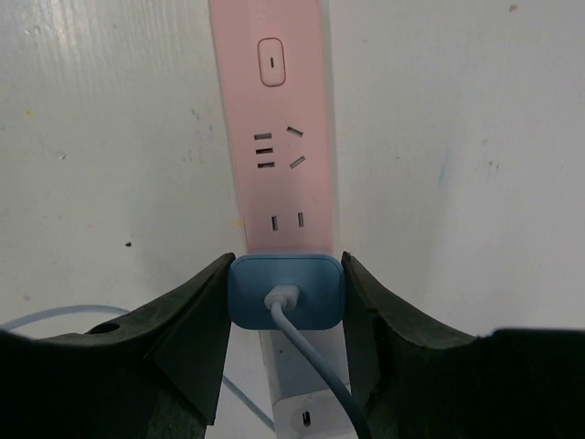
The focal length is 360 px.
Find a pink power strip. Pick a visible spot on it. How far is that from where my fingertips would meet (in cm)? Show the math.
Where the fingertips would meet: at (287, 262), depth ≈ 14.9 cm
Pink power strip: at (269, 45), depth ≈ 13.9 cm
Forward = object depth − fingertip depth = 13.9 − 14.9 = -1.0 cm
Right of the fingertips ≈ -0.7 cm
Down from the fingertips ≈ -8.6 cm
Straight-line distance = √(forward² + right² + down²) = √((-1.0)² + (-0.7)² + (-8.6)²) = 8.7 cm
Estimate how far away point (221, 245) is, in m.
0.20
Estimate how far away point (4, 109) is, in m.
0.16
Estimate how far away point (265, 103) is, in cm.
14.5
